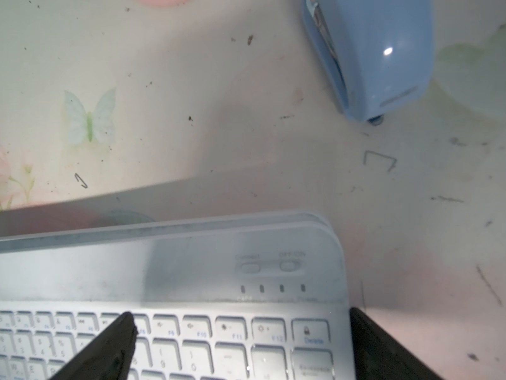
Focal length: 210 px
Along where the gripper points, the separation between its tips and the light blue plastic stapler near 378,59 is 1.2 centimetres.
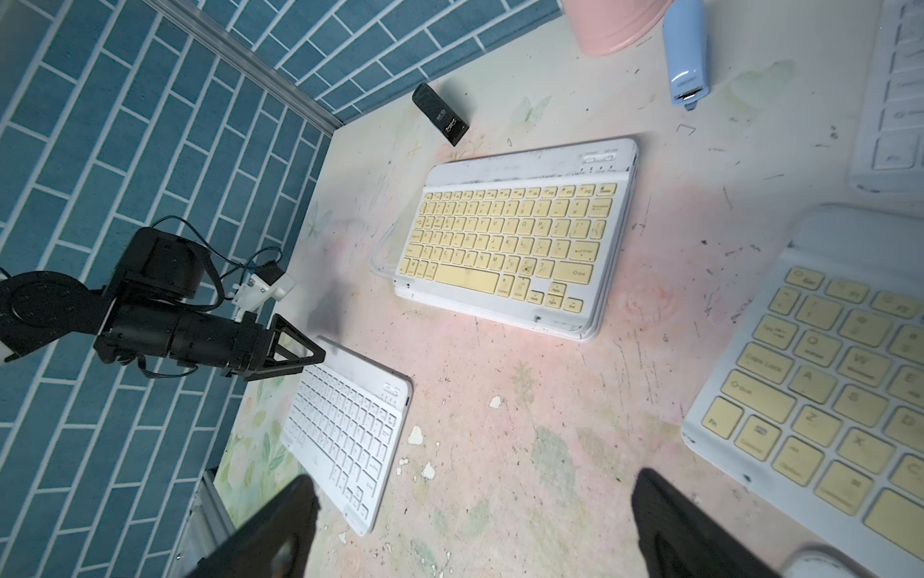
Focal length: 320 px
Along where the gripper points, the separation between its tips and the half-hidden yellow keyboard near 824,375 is 7.2 centimetres.
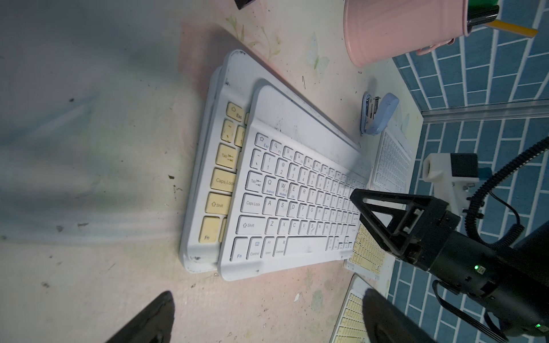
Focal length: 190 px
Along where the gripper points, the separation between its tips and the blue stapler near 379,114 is 24.2 centimetres.
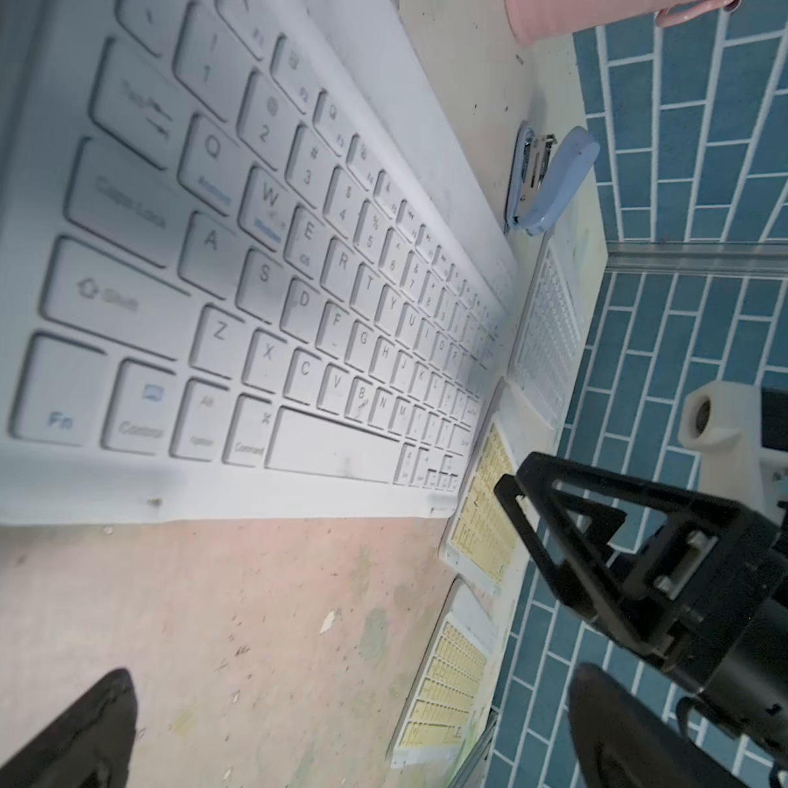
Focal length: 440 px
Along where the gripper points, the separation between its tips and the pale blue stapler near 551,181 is 24.5 centimetres.
